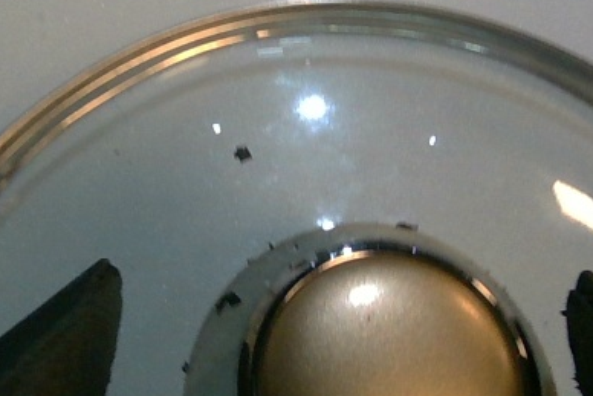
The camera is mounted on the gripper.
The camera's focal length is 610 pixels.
Would pulling the knob at pixel (x=393, y=386) to the right bring it closer to the centre of the photo?
no

A pointer held at the lid at pixel (x=106, y=179) should indicate the knob at pixel (x=393, y=386). Which way in the image does it aim horizontally, right or left?
right

The lid at pixel (x=106, y=179) never gets reached by a sideways scan starting at the image centre if the scan goes which way, right or left?
right

Suppose the image is mirrored top-to-bottom; is the lid at pixel (x=106, y=179) then positioned higher in it than the knob at pixel (x=393, y=386)?
no

